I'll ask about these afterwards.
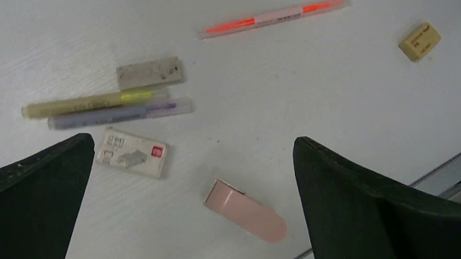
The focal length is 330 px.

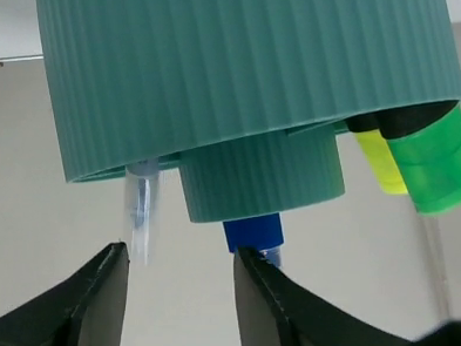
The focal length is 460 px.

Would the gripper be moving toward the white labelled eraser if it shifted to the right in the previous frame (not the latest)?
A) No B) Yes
A
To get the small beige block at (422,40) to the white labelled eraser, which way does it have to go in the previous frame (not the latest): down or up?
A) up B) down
B
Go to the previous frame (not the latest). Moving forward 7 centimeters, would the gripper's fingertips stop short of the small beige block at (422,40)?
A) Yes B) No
A
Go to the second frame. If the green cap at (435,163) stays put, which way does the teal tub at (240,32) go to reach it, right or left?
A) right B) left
A
